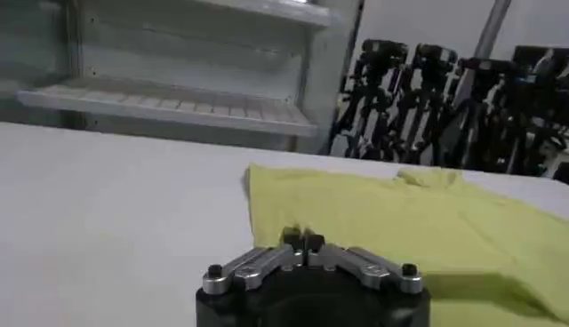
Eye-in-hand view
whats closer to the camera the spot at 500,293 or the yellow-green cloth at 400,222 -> The spot at 500,293
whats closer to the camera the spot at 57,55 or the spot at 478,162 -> The spot at 57,55
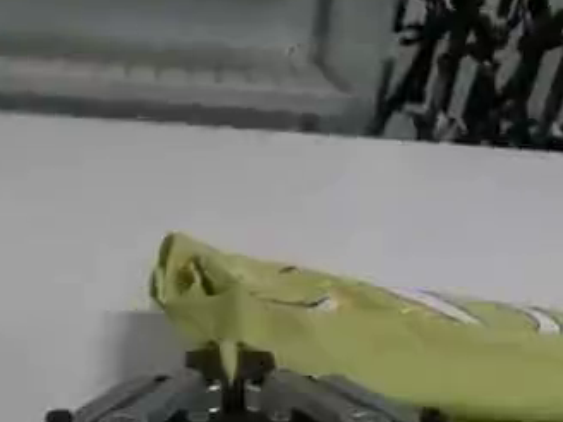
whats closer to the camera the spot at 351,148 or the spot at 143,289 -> The spot at 143,289
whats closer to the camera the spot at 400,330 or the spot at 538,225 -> The spot at 400,330
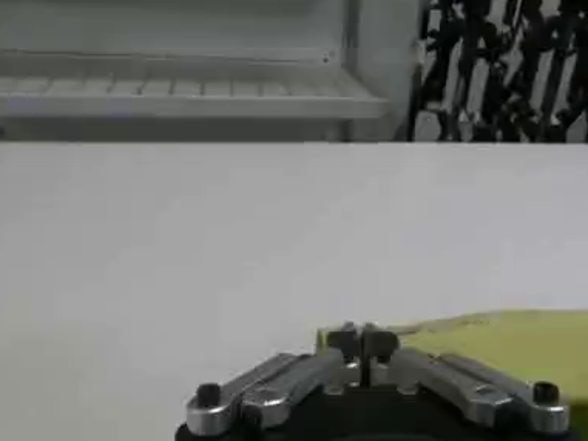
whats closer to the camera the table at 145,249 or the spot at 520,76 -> The table at 145,249
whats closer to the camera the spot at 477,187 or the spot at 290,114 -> The spot at 477,187
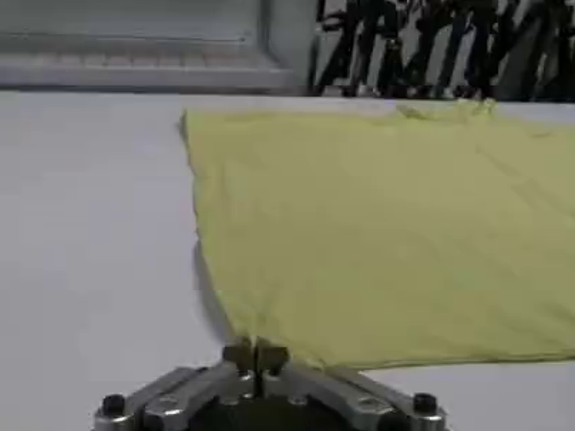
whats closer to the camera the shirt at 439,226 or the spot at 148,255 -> The spot at 148,255
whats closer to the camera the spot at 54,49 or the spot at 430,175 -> The spot at 430,175
